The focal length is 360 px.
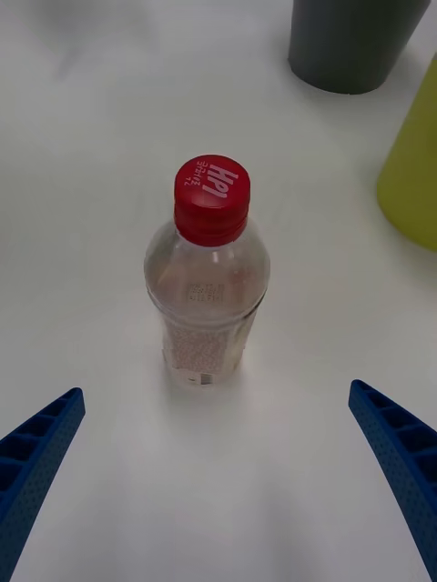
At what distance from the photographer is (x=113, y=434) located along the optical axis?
265 mm

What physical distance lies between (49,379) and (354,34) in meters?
0.502

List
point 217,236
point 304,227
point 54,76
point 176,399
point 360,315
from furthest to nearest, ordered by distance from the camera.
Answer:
point 54,76
point 304,227
point 360,315
point 176,399
point 217,236

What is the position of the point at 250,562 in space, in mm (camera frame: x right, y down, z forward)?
(24, 181, 237)

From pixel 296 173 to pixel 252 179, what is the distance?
0.054m

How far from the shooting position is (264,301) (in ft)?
1.095

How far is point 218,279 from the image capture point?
0.526 feet

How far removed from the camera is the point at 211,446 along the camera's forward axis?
269mm

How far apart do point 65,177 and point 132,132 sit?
0.104 meters

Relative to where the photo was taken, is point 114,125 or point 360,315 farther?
point 114,125

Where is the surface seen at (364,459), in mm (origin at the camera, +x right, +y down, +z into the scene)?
(117, 130, 277)

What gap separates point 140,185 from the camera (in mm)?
386

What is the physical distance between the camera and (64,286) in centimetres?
31.7

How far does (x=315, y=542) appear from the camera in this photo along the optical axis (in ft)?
0.811

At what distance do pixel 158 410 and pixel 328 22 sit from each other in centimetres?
47.3

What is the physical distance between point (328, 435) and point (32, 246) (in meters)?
0.308

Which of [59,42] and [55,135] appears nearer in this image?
[55,135]

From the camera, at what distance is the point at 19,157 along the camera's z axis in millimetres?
385

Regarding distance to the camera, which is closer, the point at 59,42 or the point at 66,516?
the point at 66,516

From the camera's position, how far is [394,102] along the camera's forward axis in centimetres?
49.7

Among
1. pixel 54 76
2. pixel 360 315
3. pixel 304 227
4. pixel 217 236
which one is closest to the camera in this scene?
pixel 217 236

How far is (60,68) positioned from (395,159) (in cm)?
43.7

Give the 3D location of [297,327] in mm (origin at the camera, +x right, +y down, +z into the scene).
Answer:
(75, 31, 324)
